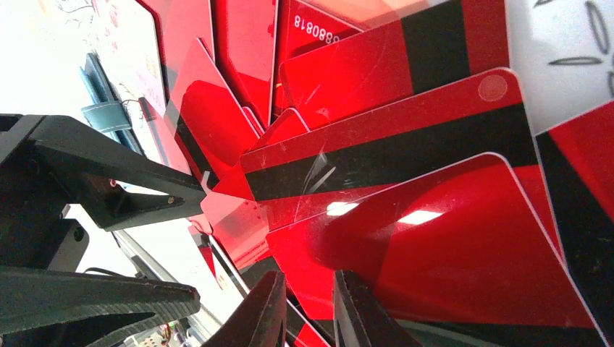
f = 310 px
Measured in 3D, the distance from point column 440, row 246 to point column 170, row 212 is 13.3 centimetres.
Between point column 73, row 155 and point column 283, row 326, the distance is 11.4 centimetres.
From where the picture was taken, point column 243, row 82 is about 10.0 centimetres away.
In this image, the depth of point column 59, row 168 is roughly 13.7 centimetres.
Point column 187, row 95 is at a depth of 12.7 centimetres.
